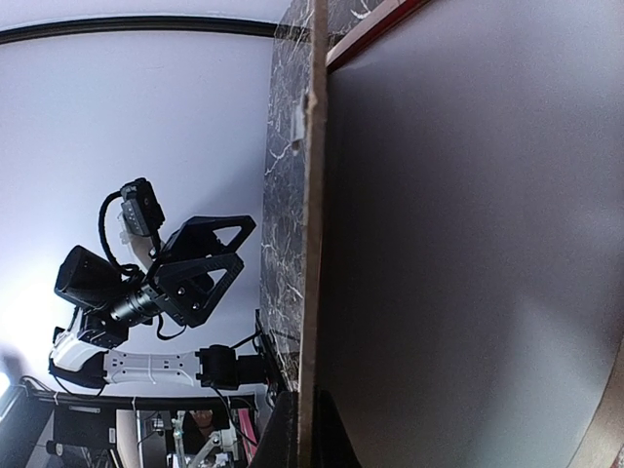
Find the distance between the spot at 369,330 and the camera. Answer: I'd estimate 26.4 cm.
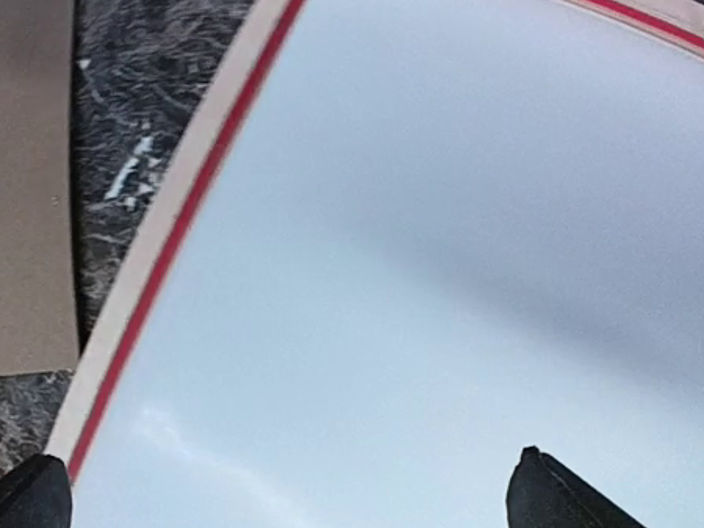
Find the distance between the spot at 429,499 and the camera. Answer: I'd estimate 19.4 cm.
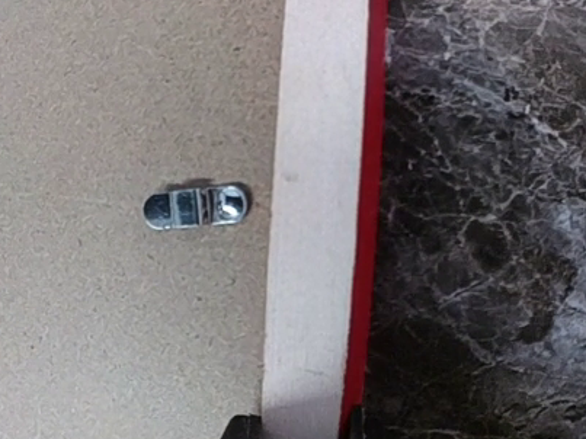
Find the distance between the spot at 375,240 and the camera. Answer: I'd estimate 10.2 cm.
